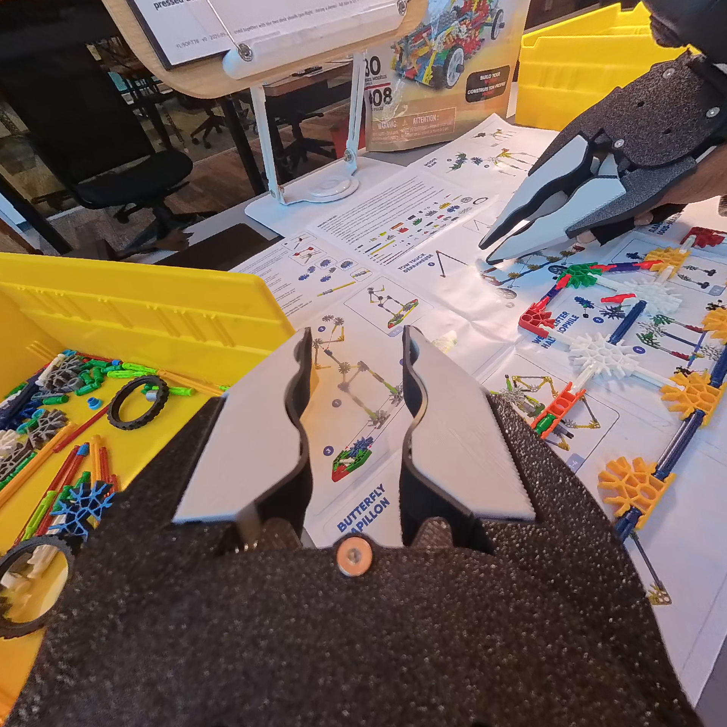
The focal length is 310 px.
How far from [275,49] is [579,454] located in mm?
398

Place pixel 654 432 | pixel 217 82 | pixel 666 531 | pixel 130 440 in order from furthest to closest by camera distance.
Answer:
pixel 217 82
pixel 130 440
pixel 654 432
pixel 666 531

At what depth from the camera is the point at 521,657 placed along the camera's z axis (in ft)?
0.136

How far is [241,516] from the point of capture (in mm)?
62

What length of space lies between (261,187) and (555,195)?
1.975 m

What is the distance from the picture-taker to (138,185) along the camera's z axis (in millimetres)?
1473

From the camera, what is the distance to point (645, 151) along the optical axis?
0.205m

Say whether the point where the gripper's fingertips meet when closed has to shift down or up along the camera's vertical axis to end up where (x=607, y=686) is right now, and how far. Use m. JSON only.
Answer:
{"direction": "down", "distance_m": 0.056}

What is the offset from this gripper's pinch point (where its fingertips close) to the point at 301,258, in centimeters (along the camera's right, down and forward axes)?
(-6.9, -10.3, 18.8)

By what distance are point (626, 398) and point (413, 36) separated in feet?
1.752

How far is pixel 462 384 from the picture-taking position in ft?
0.327

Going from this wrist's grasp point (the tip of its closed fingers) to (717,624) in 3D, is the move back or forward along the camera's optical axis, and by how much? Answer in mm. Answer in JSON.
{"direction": "back", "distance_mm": 29}

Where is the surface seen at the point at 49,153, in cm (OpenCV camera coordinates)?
(-143.4, -95.6, 139.1)

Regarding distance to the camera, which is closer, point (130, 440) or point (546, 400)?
point (546, 400)

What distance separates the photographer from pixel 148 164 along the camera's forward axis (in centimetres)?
157.8

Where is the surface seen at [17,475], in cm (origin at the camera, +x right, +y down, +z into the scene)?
(-23.4, 7.6, 20.7)

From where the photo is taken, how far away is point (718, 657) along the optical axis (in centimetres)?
11.8

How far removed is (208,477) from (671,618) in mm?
190

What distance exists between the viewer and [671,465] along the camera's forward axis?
158 millimetres

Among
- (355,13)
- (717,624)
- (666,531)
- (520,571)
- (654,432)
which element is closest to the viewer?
(520,571)

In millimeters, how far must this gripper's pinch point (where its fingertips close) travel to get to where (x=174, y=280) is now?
109

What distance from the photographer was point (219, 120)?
3361mm

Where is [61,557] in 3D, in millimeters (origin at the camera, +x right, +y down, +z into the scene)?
(-173, 111, 175)

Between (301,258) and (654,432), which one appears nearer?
(654,432)

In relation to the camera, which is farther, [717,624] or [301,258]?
[301,258]

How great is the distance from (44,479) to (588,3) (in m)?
3.934

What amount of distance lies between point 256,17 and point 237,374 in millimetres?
315
